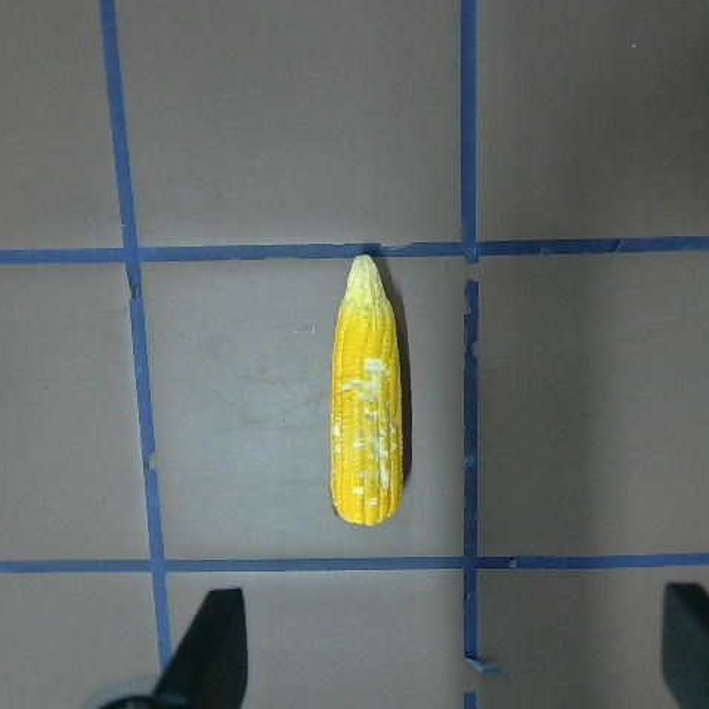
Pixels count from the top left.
Q: What is the distance that the fingertips are from the corn at (367, 372) in cm? Round it.
A: The distance from the fingertips to the corn at (367, 372) is 30 cm.
